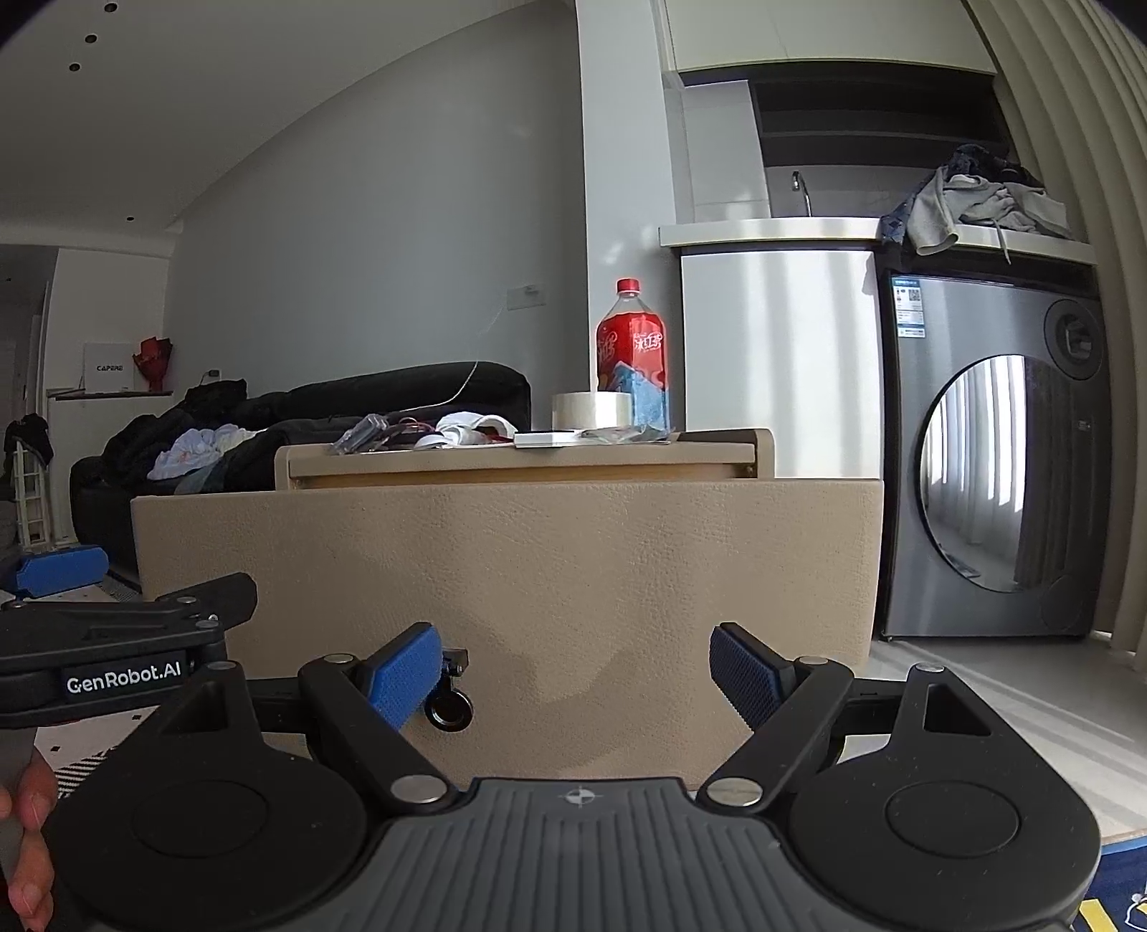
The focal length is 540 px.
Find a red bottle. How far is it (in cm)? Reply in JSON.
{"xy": [631, 335], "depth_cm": 61.8}
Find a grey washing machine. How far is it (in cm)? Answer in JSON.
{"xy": [997, 457], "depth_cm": 84.6}
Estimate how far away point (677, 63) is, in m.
1.250
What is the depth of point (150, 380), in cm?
322.4
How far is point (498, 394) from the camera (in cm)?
175.3
